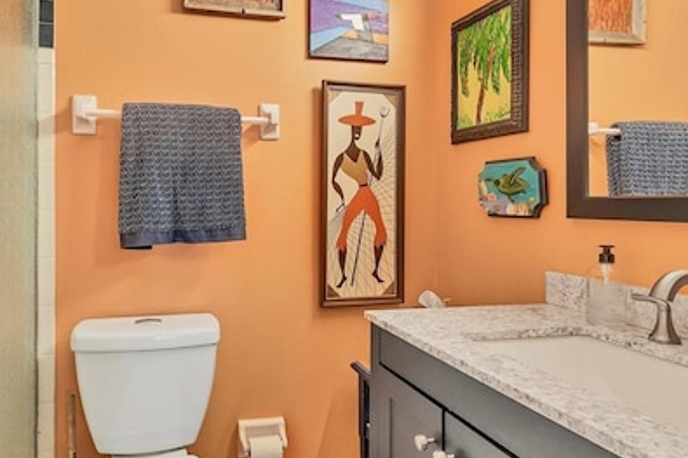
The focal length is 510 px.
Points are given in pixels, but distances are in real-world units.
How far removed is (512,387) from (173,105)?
124 cm

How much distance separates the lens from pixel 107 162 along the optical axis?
156cm

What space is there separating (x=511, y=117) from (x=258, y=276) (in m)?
0.95

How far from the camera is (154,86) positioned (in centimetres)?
160

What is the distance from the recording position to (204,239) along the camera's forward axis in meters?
1.56

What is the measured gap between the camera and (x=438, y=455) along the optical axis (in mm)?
1011

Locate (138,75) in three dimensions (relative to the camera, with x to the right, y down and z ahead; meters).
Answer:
(-0.68, -0.51, 1.58)

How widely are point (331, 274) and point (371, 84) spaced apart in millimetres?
707

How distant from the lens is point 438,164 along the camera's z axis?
6.55 ft

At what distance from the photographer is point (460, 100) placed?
1.83 meters

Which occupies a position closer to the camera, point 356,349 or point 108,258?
point 108,258

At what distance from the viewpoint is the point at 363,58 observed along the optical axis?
73.2 inches

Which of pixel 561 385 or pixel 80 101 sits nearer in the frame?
pixel 561 385

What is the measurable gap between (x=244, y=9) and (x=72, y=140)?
2.38 feet

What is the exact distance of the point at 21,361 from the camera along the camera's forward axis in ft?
4.31

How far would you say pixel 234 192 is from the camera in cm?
161

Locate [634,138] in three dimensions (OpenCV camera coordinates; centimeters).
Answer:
(64, -21, 125)

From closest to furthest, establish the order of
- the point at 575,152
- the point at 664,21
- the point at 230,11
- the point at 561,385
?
the point at 561,385, the point at 664,21, the point at 575,152, the point at 230,11

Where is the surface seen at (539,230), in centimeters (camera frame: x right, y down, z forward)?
(54, 0, 154)

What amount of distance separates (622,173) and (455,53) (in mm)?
781

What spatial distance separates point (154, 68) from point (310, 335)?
42.5 inches

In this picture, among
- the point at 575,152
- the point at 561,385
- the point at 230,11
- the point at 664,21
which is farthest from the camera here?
the point at 230,11

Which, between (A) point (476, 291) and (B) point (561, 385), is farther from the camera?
(A) point (476, 291)
